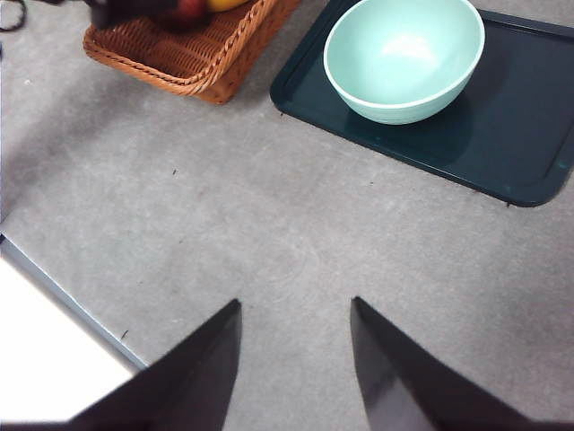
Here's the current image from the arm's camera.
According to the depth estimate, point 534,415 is 249 mm from the camera.
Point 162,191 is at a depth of 399 mm.
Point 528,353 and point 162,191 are 332 mm apart.
